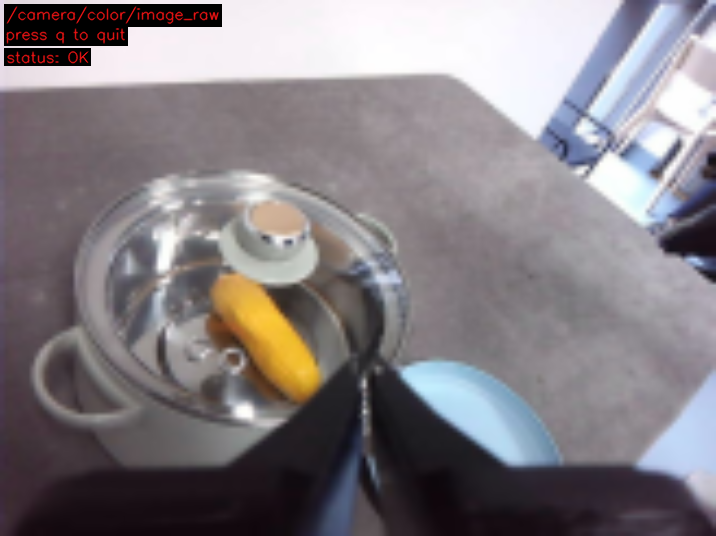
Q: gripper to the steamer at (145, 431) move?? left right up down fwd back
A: Left by 13.4 cm / down by 13.0 cm / forward by 14.1 cm
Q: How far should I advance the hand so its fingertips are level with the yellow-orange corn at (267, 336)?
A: 24.8 cm
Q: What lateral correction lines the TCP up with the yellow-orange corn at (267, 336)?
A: Left by 7.9 cm
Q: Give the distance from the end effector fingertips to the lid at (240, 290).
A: 31.1 cm
